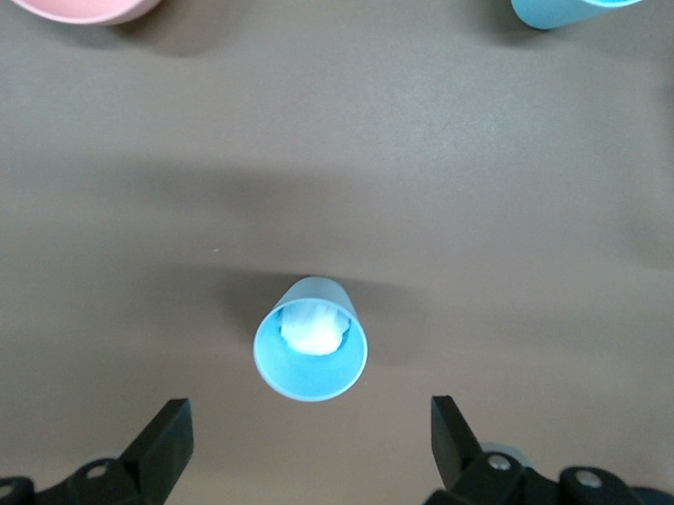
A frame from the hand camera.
<question>Estimate how far pixel (578, 25) lies from pixel (375, 170) in the physical scene.
(A) 3.5 inches
(B) 7.1 inches</question>
<answer>B</answer>
<question>Which of the two, pixel (600, 377) or pixel (183, 20), is further from the camera?
(A) pixel (600, 377)
(B) pixel (183, 20)</question>
<answer>A</answer>
<question>Estimate how far from the lens pixel (213, 45) is.
(A) 11.9 inches
(B) 19.3 inches</question>
<answer>A</answer>
<question>In this picture, how far from the camera is pixel (254, 62)?
(A) 12.0 inches
(B) 6.5 inches</question>
<answer>A</answer>
<question>how far away is pixel (375, 170) from the camera in this shot
(A) 12.8 inches
(B) 5.9 inches
(C) 8.7 inches
(D) 18.9 inches</question>
<answer>A</answer>
<question>what is distance of pixel (352, 274) to the camera
(A) 3.9 inches
(B) 2.1 inches
(C) 7.3 inches
(D) 13.7 inches</question>
<answer>D</answer>
